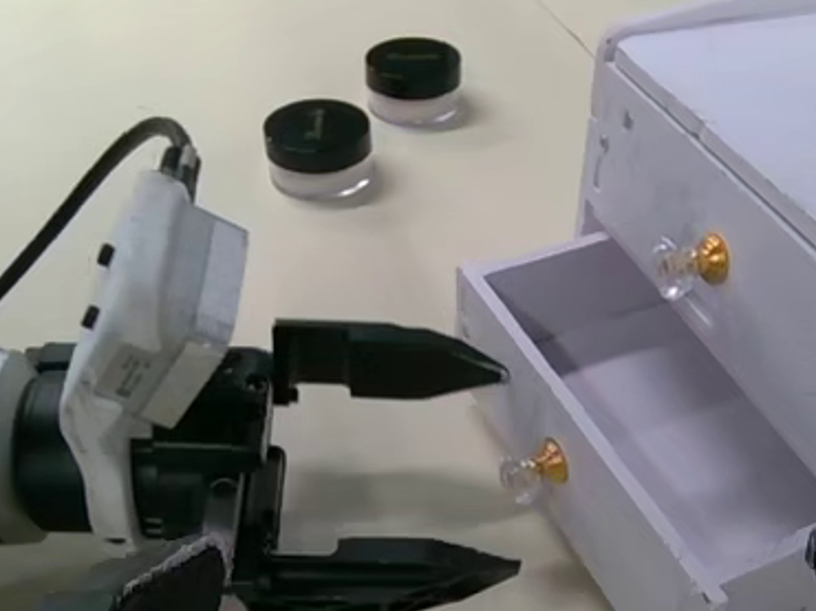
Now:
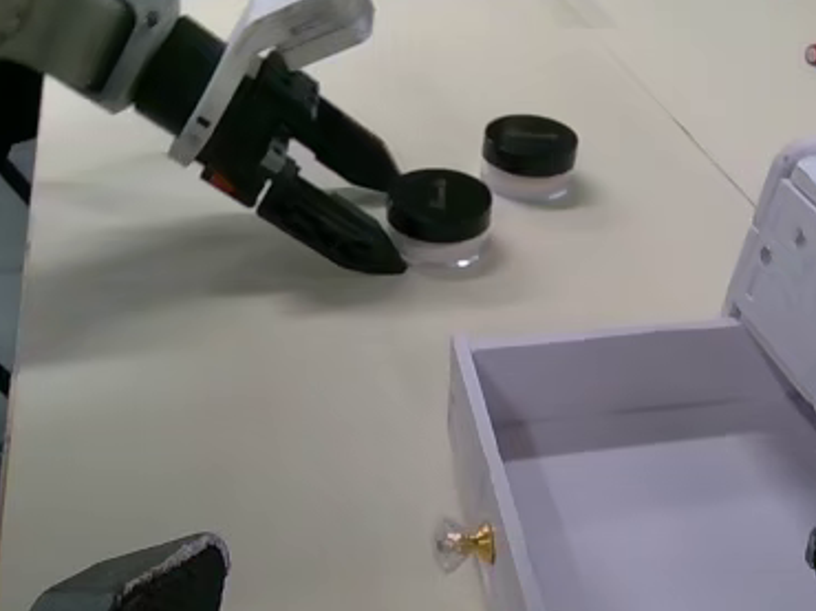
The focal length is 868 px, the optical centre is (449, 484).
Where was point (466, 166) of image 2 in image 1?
[346, 95]
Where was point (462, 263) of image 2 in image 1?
[348, 191]
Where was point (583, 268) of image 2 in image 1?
[470, 186]
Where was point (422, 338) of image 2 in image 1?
[306, 270]
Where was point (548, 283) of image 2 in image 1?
[434, 204]
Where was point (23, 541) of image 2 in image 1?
out of view
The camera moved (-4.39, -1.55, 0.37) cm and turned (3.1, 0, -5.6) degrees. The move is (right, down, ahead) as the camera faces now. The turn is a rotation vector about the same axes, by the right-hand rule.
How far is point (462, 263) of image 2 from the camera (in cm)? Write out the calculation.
In image 1: (348, 191)
Lens distortion: small
With the camera's turn undone = (348, 191) rotated by (-3.1, 0, 5.6) degrees = (376, 234)
Disparity in x = 376 - 462 = -86 px
Pixels from centre = 376 - 449 = -73 px
Depth = (focal length × move right - pixels from centre × move ahead) / disparity = (868 × (-4.39) - (-73) × 0.37) / (-86) = (-3810.52 - (-27.01)) / (-86) = -3783.51 / (-86) = 44.0 cm
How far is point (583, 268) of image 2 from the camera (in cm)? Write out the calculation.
In image 1: (470, 186)
Lens distortion: small
With the camera's turn undone = (470, 186) rotated by (-3.1, 0, 5.6) degrees = (496, 241)
Disparity in x = 496 - 583 = -87 px
Pixels from centre = 496 - 449 = 47 px
Depth = (focal length × move right - pixels from centre × move ahead) / disparity = (868 × (-4.39) - 47 × 0.37) / (-87) = (-3810.52 - 17.39) / (-87) = -3827.91 / (-87) = 44.0 cm
